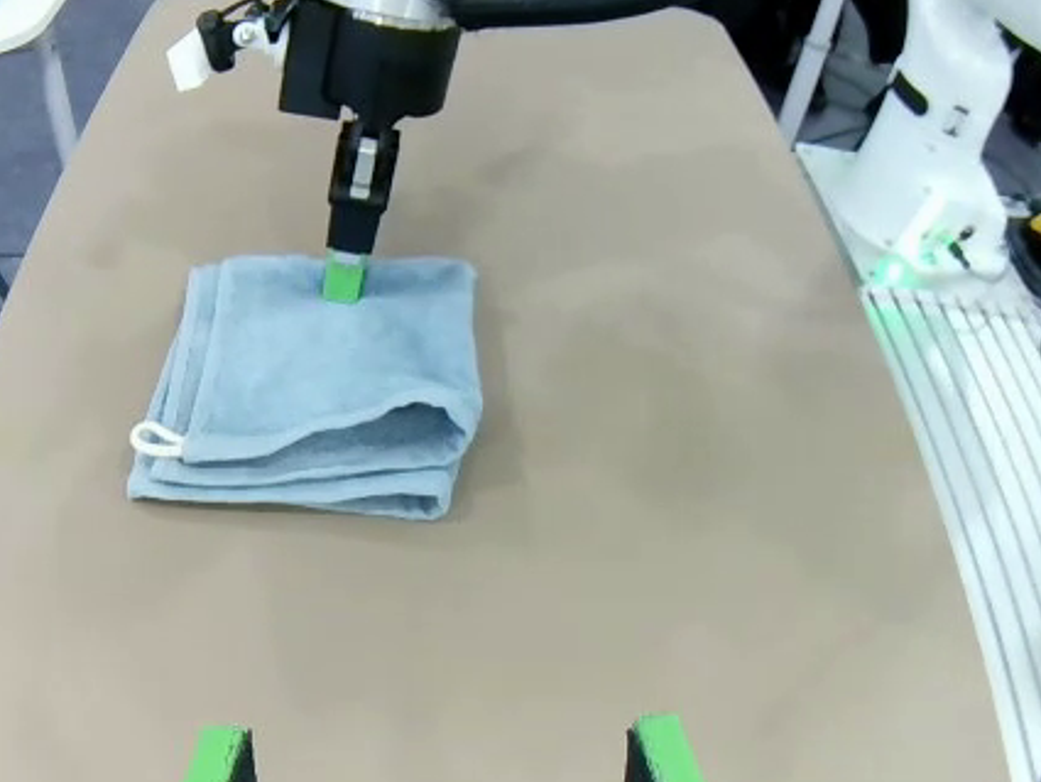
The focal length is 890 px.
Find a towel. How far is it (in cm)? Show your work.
Pixel: (292, 395)
Endpoints: (166, 370), (478, 393)
Span in the image = √((478 − 166)² + (393 − 370)²) = 313 px
True span ≈ 18.6 cm
Depth = focal length × true span / span in the image = 890 × 18.6 / 313 = 52.9 cm
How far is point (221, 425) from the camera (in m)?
0.487
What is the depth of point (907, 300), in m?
0.795
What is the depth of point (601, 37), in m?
0.766
